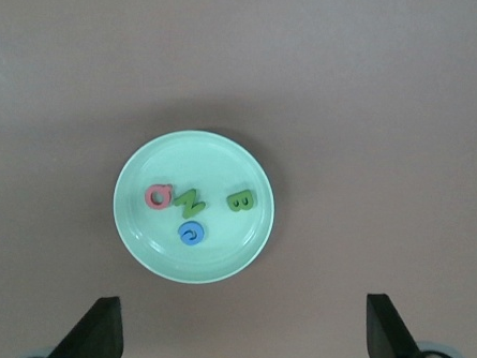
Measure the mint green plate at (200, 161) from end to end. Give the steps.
Physical size: about 19.6 cm
Endpoints: (114, 206), (273, 206)
Size in pixels = 273 - 114 = 159 px
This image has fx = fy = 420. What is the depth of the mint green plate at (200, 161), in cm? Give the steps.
Distance = focal length * physical size / size in pixels = 420 * 19.6 / 159 = 51.8 cm
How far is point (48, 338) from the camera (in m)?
0.57
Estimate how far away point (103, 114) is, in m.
0.51
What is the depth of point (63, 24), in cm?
49.1
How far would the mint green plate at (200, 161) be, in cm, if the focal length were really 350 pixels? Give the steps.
Distance = focal length * physical size / size in pixels = 350 * 19.6 / 159 = 43.1 cm
